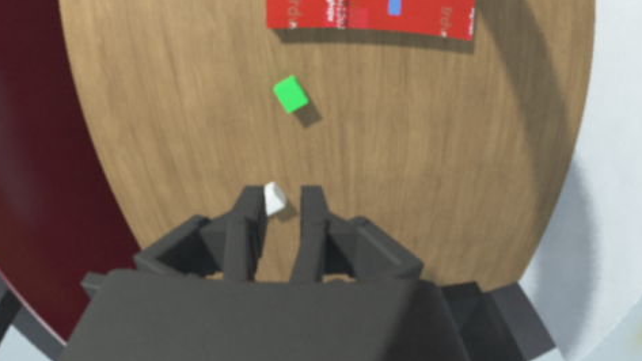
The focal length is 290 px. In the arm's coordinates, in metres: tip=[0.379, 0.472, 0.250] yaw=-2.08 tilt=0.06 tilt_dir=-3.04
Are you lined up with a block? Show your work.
Block: pixel (291, 94)
Where the gripper would land: (290, 94)
Error right in the picture ≈ 0.001 m
Error up in the picture ≈ 0.000 m
Picture right, in the arm's axes = (cos(yaw), sin(yaw)) = (cos(-2.08), sin(-2.08)) = (-0.487, -0.873)
Picture up, in the arm's axes = (-sin(yaw), cos(yaw)) = (0.873, -0.487)
Move = error right × picture right + error up × picture up = 0.001 × (-0.487, -0.873) + 0.000 × (0.873, -0.487) = (0.000, -0.001) m
New position = tip + move = (0.379, 0.472) + (0.000, -0.001) = (0.379, 0.471) m
Distance to move = √(0.000² + (-0.001)²) = 0.001 m
Lined up (within 0.02 m)? 0.001 < 0.02, so yes
